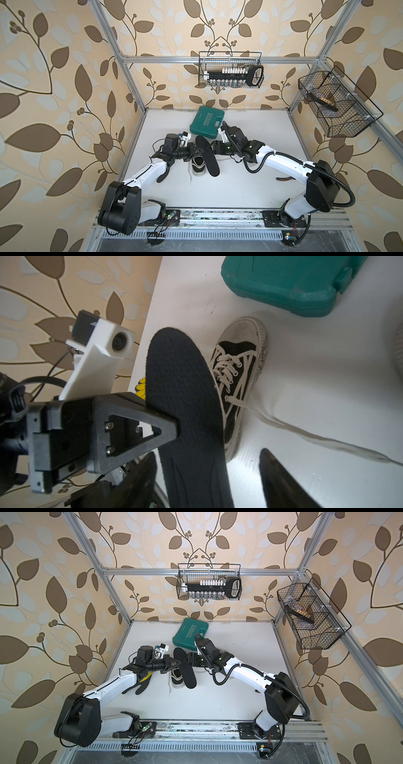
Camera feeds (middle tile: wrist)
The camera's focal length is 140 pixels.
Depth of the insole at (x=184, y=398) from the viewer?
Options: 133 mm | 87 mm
133 mm
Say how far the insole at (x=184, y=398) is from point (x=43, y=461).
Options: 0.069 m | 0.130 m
0.130 m
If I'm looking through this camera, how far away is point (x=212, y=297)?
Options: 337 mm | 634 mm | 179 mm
337 mm
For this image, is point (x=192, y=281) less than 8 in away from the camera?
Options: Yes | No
No
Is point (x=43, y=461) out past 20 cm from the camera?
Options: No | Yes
No
